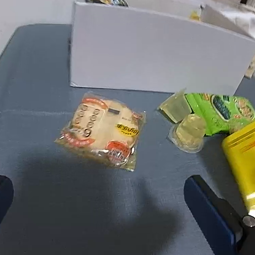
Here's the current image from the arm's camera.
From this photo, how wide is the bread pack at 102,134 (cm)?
Approx. 7.4 centimeters

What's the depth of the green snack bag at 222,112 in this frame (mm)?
Approx. 269 millimeters

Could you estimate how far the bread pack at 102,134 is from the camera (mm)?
Approx. 213 millimeters

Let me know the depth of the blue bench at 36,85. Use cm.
Approx. 28.2 centimeters

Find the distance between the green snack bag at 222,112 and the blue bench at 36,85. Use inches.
Approx. 10.7 inches

